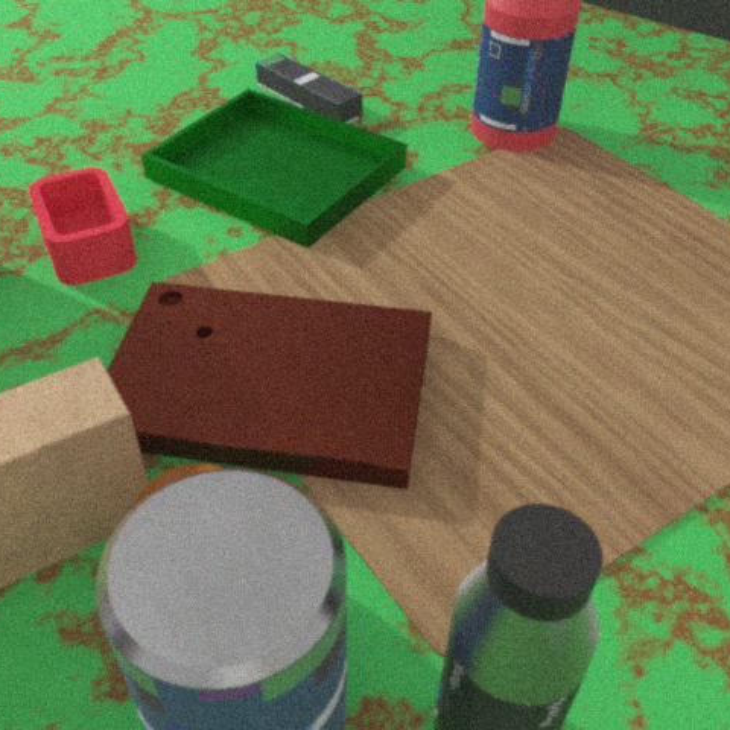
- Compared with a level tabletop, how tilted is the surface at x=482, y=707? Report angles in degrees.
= 90
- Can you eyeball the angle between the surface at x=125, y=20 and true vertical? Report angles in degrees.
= 90
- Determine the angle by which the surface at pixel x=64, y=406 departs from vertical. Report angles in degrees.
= 90
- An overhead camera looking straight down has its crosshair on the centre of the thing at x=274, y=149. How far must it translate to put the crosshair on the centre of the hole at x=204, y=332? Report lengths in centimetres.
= 18.3
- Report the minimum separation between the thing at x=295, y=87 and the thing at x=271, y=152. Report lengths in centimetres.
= 1.9
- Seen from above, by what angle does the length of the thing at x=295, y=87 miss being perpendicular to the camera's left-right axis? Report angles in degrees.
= 46
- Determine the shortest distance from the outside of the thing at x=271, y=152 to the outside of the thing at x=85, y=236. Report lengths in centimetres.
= 4.0
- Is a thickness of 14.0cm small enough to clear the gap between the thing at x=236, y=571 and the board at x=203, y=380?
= No
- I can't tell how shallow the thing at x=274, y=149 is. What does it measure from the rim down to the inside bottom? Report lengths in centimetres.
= 1.4
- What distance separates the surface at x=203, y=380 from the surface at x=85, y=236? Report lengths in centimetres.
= 12.9
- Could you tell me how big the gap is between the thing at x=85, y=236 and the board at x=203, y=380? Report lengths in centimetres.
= 3.8
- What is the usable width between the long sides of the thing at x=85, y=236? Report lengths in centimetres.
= 3.7
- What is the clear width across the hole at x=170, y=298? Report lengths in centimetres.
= 1.3
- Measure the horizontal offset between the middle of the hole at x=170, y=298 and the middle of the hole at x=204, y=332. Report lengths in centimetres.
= 3.5
